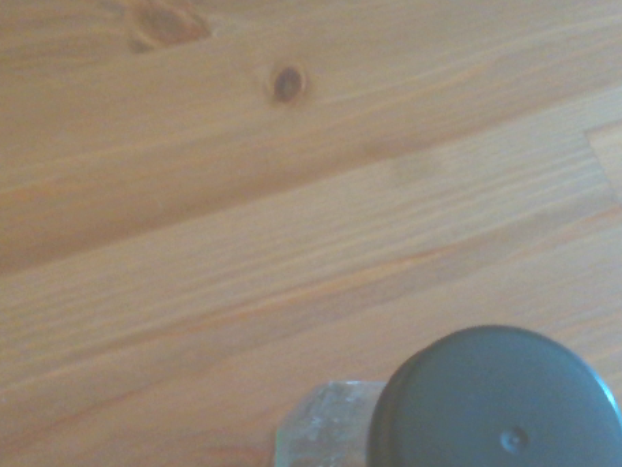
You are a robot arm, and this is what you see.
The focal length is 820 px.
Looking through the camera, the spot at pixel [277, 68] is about 37.6 centimeters away.
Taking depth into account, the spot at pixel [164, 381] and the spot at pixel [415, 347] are 10.0 centimeters apart.
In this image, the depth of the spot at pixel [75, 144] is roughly 35.2 centimeters.
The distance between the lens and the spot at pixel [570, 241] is 35.9 centimeters.
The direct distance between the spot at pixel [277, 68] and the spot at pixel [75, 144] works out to 9.5 centimeters.
